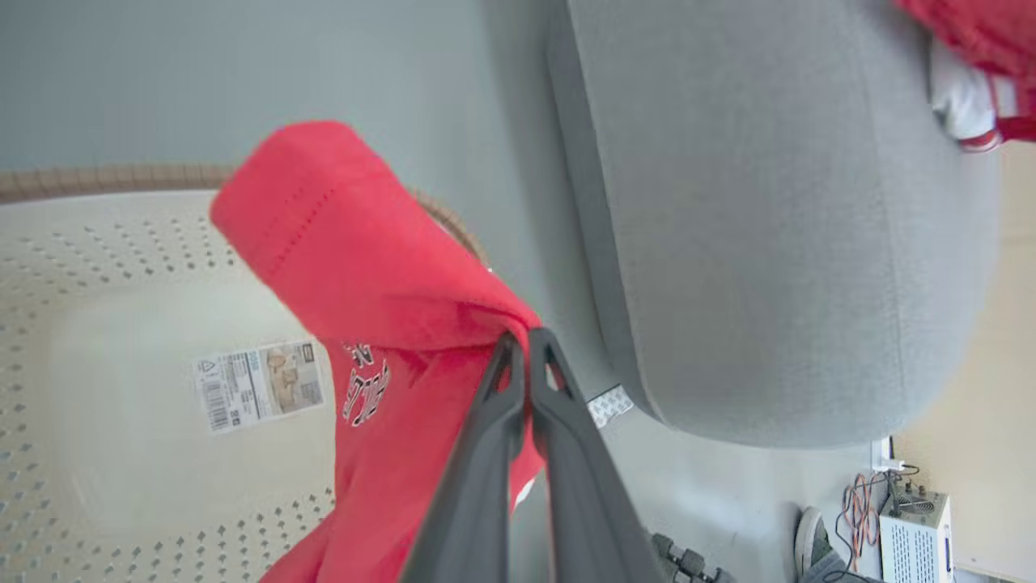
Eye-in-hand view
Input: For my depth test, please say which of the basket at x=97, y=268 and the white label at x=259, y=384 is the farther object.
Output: Probably the white label.
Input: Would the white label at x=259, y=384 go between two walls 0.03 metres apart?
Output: no
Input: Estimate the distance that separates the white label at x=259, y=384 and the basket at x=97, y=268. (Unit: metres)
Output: Approximately 0.127 metres.
